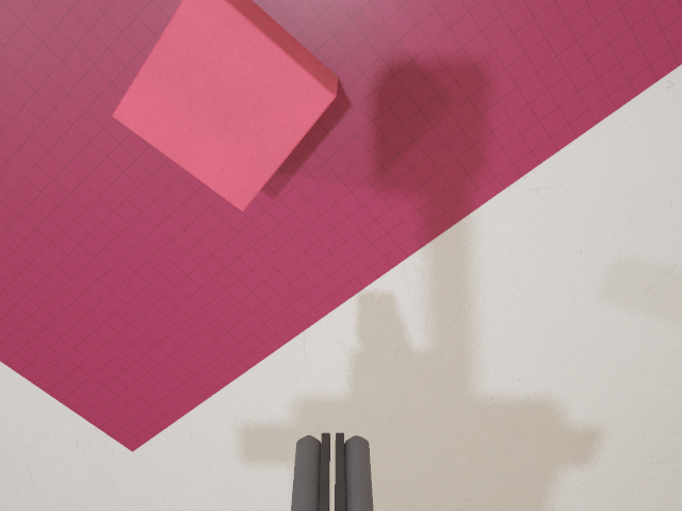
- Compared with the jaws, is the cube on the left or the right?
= left
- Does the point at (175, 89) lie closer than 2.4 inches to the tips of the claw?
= no
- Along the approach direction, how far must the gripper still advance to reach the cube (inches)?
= 3.4
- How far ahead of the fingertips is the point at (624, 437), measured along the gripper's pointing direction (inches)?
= 4.5
